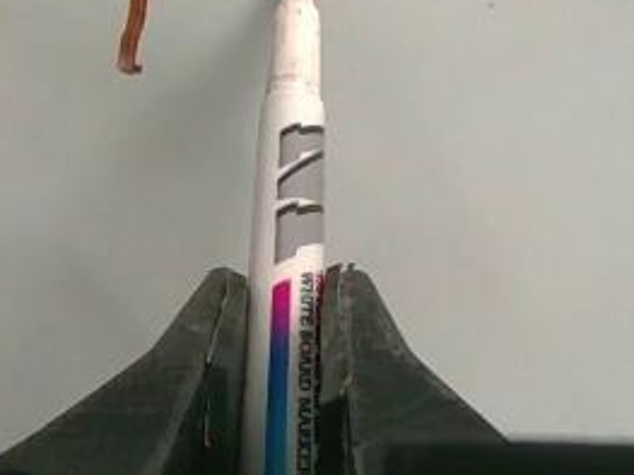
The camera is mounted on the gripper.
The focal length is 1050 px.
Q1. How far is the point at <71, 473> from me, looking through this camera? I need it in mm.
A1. 80 mm.

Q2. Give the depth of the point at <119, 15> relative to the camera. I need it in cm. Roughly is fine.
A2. 19 cm.

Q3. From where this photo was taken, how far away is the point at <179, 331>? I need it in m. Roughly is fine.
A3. 0.12 m.

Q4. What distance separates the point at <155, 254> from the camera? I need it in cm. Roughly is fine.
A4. 23 cm.

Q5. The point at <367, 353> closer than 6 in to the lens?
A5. Yes.

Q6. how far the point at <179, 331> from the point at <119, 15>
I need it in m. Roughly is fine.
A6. 0.09 m.

